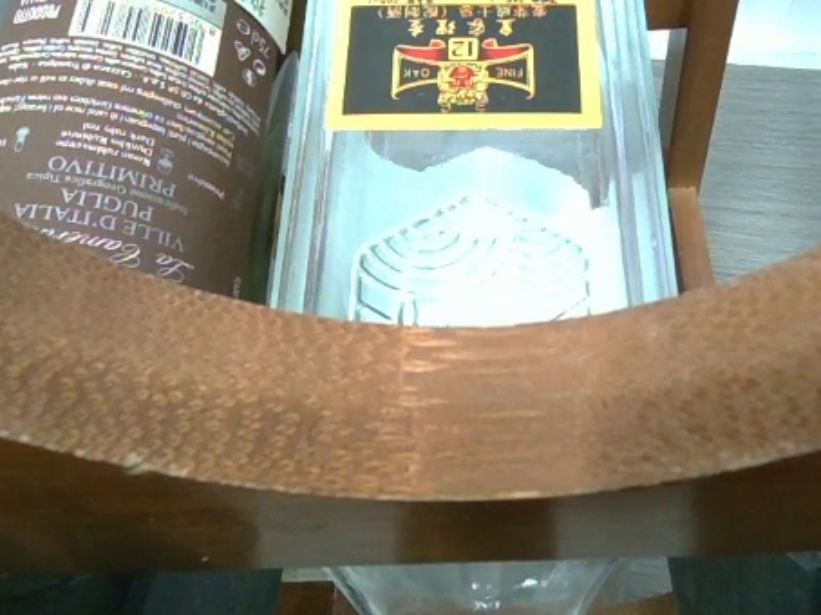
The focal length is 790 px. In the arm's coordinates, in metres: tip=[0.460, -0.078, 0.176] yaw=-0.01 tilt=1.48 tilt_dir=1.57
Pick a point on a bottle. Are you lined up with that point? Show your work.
Bottle: at (113, 105)
Going straight down, the gripper lands at: (473, 431)
Error right in the picture: about -0.070 m
Error up in the picture: about 0.054 m
Picture right, in the arm's axes = (cos(yaw), sin(yaw)) = (cos(-0.01), sin(-0.01)) = (1.000, -0.010)
Picture up, in the arm's axes = (-sin(yaw), cos(yaw)) = (0.010, 1.000)
Move = error right * picture right + error up * picture up = -0.070 * (1.000, -0.010) + 0.054 * (0.010, 1.000) = (-0.069, 0.055) m
Goal = tip + move = (0.460, -0.078) + (-0.069, 0.055) = (0.391, -0.023) m
Distance to move = sqrt((-0.069)^2 + 0.055^2) = 0.088 m
Lined up (within 0.02 m)? 0.088 >= 0.02, so no
